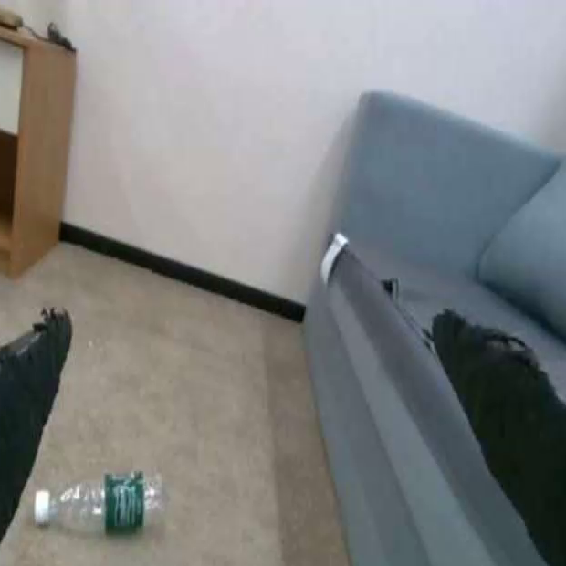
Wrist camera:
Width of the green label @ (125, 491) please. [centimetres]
5.2 centimetres or so.

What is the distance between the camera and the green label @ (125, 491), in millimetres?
Estimated at 618 millimetres.

